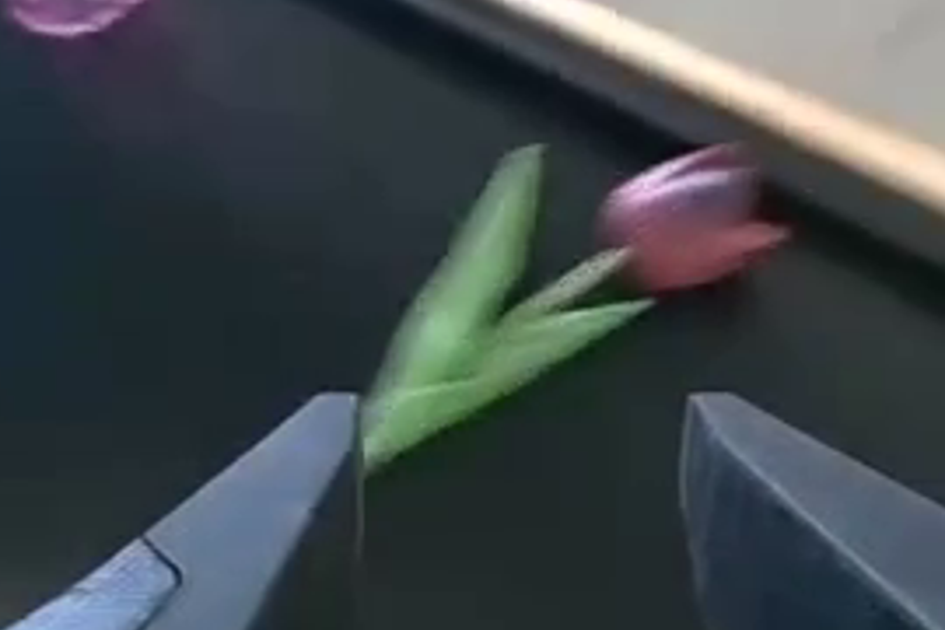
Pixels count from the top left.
To get the leaf seen at (460, 302) sliding away from the pink tulip seen at (684, 229), which side of it do I hit, left or right, camera view? Answer: right
Which side of the leaf seen at (460, 302), right or left in the camera view, faces away from the pink tulip seen at (684, 229)? Answer: left
